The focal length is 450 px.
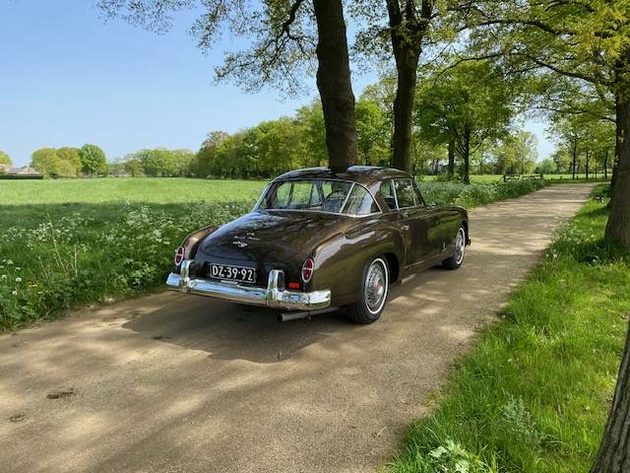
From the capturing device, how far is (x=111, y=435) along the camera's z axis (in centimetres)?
287

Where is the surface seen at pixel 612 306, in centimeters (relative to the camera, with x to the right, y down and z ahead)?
(341, 81, 516)

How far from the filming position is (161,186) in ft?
150

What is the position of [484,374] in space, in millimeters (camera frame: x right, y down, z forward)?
(1315, 1071, 3484)

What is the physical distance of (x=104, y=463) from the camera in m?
2.58

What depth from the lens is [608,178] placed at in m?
50.7

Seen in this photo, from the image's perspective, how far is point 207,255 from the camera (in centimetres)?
464

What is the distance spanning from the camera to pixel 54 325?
4957 mm

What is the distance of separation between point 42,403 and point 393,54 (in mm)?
13782

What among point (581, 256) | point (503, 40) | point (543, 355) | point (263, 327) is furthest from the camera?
point (503, 40)

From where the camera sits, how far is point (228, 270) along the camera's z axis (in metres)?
4.45

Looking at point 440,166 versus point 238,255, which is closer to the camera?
point 238,255

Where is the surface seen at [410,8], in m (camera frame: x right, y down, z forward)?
(2.62, -6.21, 12.27)

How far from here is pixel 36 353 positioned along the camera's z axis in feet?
13.8

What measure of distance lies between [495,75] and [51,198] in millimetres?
26089

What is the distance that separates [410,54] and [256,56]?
16.3 feet

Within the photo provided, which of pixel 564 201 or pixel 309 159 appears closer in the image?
pixel 564 201

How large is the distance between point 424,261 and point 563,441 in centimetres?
349

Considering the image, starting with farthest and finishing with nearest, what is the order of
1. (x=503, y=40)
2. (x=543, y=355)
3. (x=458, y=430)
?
(x=503, y=40)
(x=543, y=355)
(x=458, y=430)

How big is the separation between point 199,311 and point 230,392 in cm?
213

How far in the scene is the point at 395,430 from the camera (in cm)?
288

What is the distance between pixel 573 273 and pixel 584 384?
3695mm

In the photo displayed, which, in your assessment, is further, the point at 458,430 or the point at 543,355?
the point at 543,355
